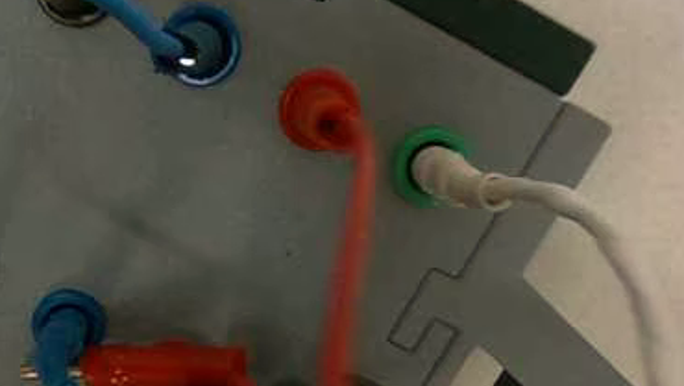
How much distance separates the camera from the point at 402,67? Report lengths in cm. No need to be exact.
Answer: 14 cm
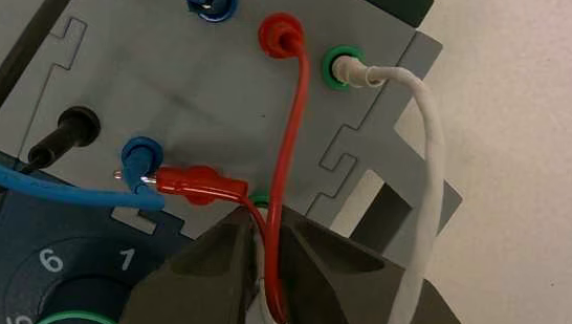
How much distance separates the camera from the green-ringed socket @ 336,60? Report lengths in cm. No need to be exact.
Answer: 14 cm
